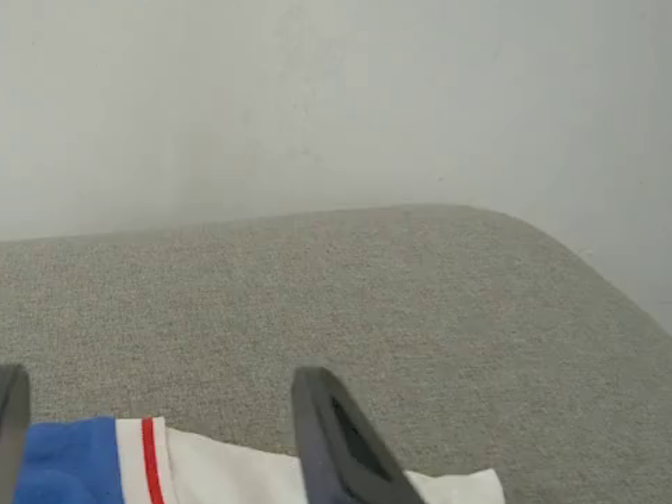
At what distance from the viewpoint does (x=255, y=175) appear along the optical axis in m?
0.548

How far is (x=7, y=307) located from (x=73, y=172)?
0.199 m

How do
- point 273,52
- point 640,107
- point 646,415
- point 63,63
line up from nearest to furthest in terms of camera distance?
point 646,415
point 63,63
point 273,52
point 640,107

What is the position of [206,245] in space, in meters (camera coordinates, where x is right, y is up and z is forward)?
(-0.076, 0.004, 0.404)

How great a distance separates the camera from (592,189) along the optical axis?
654 mm

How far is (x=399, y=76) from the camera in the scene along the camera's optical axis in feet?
1.770

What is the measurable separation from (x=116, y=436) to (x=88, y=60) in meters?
0.306

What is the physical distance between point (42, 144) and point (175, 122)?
99 mm

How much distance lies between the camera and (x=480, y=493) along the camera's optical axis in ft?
0.845

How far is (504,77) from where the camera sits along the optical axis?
0.567 metres

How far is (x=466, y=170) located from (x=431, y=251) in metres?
0.194

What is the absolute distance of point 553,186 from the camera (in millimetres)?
640

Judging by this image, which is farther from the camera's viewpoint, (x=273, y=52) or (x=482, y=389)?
(x=273, y=52)

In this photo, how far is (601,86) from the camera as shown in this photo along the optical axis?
597 mm

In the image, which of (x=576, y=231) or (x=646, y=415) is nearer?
(x=646, y=415)

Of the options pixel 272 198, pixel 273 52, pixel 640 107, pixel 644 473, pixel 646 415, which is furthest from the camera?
pixel 640 107

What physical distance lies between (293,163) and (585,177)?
0.253m

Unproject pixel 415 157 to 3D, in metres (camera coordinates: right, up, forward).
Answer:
(0.058, 0.074, 0.583)

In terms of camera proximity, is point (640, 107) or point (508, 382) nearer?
point (508, 382)

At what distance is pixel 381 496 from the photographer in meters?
0.084

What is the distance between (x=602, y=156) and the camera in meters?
0.637

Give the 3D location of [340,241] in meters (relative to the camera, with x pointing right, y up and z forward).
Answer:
(0.001, 0.006, 0.429)

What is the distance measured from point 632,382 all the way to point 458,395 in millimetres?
88
